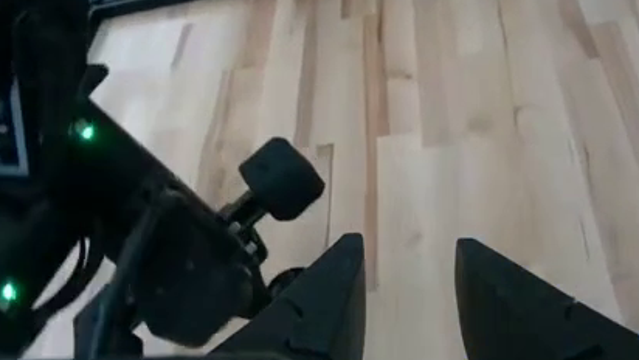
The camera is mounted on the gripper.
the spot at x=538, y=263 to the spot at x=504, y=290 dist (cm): 33.2
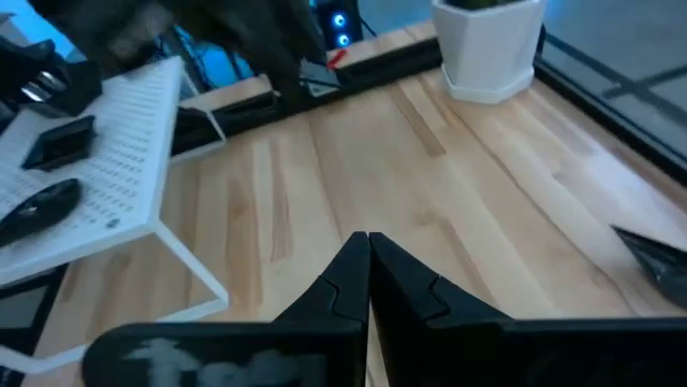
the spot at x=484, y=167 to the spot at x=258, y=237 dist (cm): 29.3
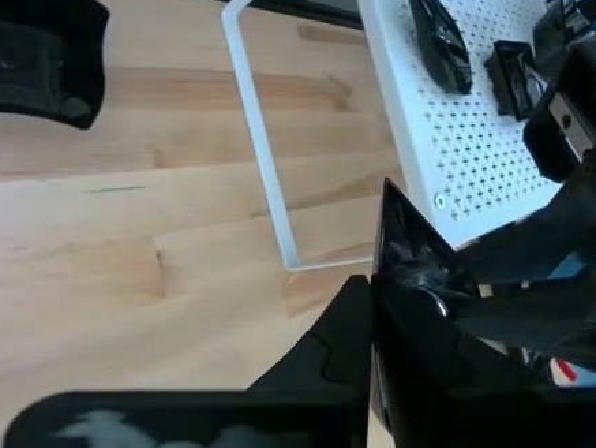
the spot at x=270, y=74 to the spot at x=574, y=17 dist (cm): 28.9
